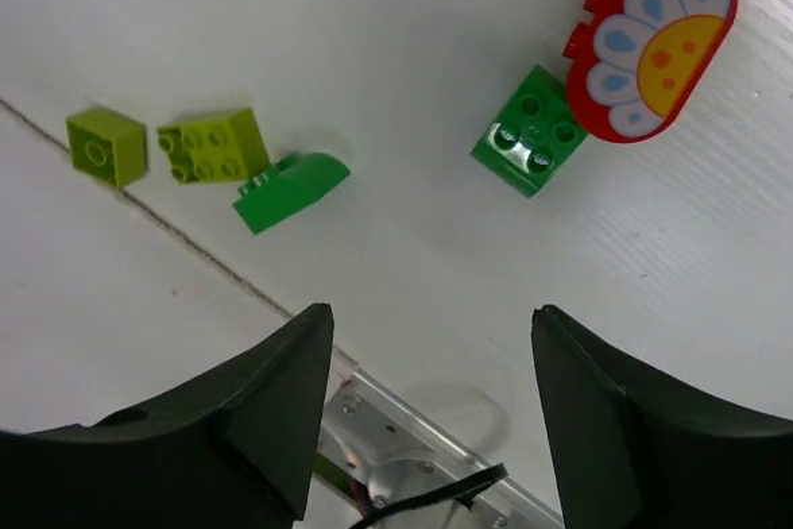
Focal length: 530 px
The approach-axis offset between the TCP and the green brick at column 534, row 134 is eight centimetres.
The approach-axis offset between the TCP and the yellow-green brick at column 217, row 147 is twelve centimetres.
Lining my fingers up with the yellow-green brick at column 217, row 147 takes a sideways move of ten centimetres to the left.
Compared with the jaws, the green brick at column 534, row 134 is off to the right.
